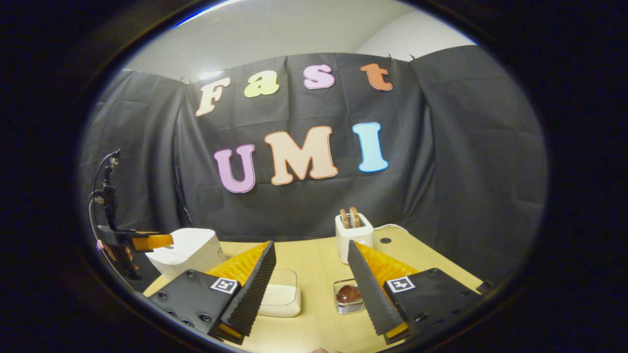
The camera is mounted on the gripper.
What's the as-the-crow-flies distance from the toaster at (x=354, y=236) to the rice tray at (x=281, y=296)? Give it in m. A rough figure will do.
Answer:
0.32
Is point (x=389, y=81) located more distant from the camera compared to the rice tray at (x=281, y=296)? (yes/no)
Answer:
Yes.
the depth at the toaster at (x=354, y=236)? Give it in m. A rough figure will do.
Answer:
0.48
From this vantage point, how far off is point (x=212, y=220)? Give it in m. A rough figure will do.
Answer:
0.80
